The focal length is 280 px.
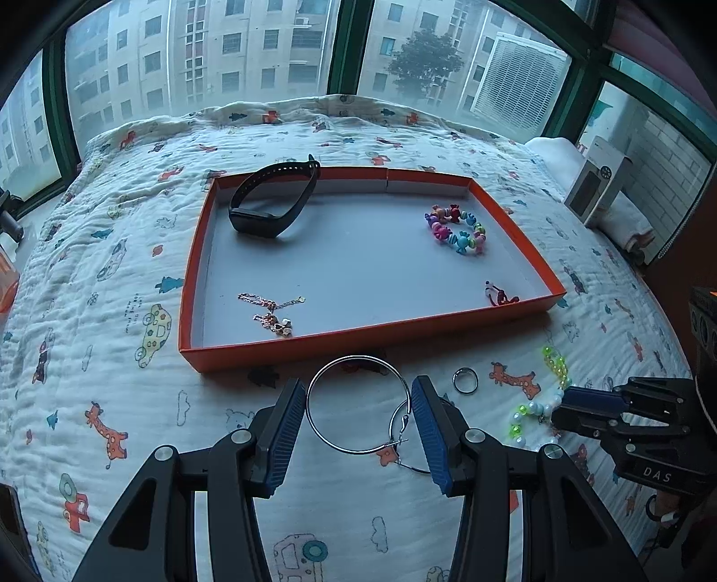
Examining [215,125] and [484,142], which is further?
[484,142]

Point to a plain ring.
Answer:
(465, 380)

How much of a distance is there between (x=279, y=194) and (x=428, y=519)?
29.7 centimetres

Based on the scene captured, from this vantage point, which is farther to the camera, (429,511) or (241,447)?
(429,511)

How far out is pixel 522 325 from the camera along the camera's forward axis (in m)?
0.21

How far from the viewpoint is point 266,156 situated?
0.31 m

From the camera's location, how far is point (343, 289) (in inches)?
7.81

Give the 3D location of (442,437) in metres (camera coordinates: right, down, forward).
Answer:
(0.026, 0.040, 0.078)

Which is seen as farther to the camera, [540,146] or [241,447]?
[540,146]

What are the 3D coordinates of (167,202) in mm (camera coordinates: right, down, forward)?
(-214, -122, 235)

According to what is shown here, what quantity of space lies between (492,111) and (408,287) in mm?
622

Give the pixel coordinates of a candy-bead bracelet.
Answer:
(457, 228)

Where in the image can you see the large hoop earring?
(359, 405)

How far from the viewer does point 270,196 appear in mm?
253

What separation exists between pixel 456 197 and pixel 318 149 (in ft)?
0.65

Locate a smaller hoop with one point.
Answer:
(403, 436)

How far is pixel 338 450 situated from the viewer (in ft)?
0.44

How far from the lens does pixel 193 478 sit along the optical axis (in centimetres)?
6.2

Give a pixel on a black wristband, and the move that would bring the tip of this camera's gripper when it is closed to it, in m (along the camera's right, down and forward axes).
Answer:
[274,201], offset (-0.085, -0.144, 0.119)

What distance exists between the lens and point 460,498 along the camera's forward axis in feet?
0.41

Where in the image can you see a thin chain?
(271, 308)

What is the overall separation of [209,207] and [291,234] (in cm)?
8.2

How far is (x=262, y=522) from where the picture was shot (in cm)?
10.4
